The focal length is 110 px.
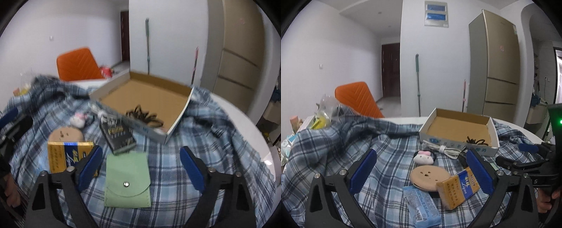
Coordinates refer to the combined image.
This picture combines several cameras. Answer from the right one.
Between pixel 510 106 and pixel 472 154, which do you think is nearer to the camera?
pixel 472 154

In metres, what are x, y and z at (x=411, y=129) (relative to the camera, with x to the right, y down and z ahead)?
(-0.035, 0.036, 0.359)

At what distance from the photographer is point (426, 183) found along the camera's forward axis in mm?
159

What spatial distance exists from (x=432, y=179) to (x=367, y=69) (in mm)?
3358

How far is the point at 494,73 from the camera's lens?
83.1cm

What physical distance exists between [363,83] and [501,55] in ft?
4.56

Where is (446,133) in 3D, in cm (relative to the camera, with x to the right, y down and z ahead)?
(8.6, 5.2, 36.6)

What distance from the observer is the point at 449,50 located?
118.8 centimetres

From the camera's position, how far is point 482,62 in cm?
93.0

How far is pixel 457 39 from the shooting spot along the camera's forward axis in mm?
1117

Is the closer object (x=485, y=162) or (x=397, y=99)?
(x=485, y=162)

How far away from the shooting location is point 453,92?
1416 mm

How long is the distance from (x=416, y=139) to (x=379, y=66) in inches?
161.48

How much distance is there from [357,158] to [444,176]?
0.685 feet

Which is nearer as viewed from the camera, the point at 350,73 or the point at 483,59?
the point at 483,59

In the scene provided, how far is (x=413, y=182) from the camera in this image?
16.3cm

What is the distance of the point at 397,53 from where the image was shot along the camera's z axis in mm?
3433
